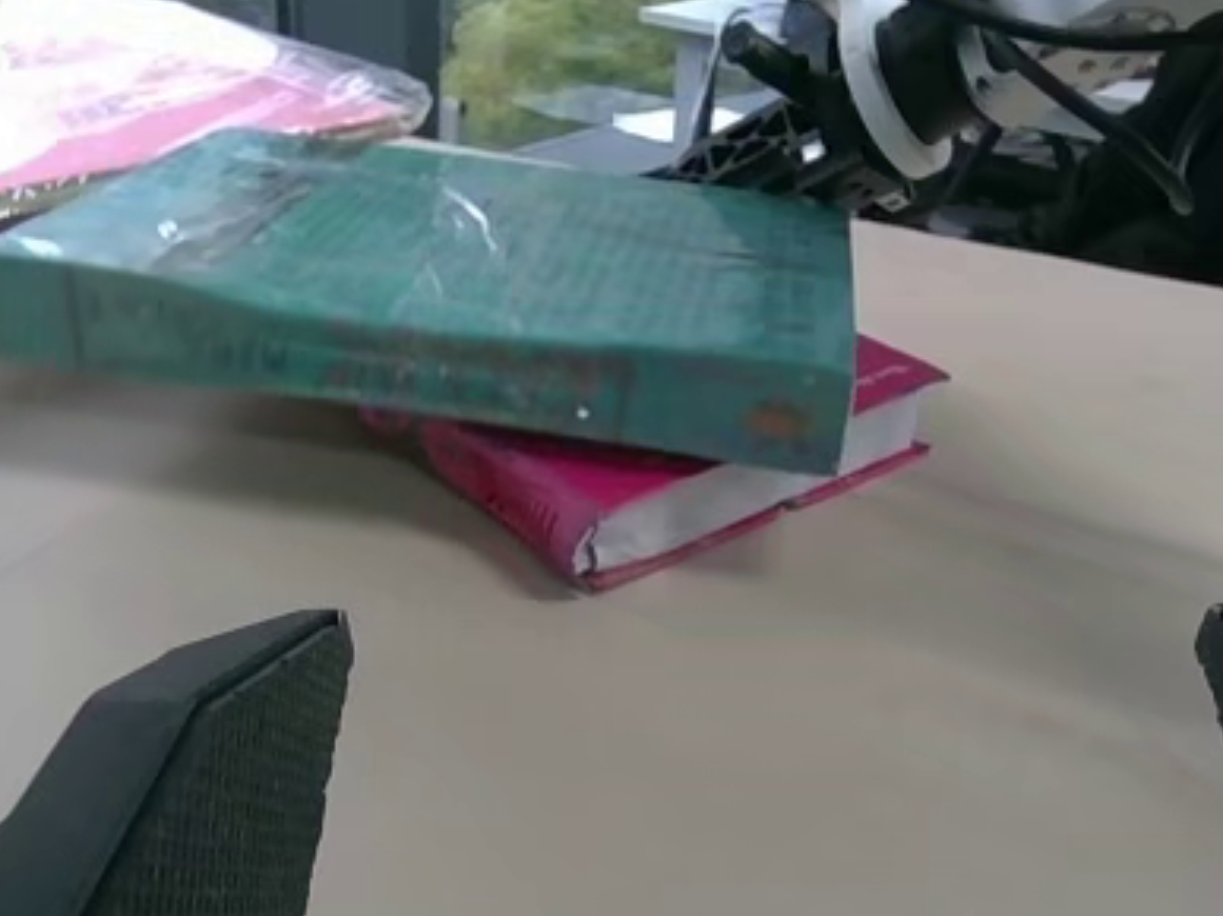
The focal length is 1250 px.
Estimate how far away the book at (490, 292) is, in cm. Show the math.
Actual size ≈ 24.3 cm
Opposite edges: (21, 227), (850, 342)
Size in the image = √((850 - 21)² + (342 - 227)²) = 837 px
Depth = focal length × actual size / size in the image = 1250 × 24.3 / 837 = 36.3 cm
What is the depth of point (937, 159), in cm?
42.4
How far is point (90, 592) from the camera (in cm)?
31.3
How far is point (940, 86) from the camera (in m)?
0.40
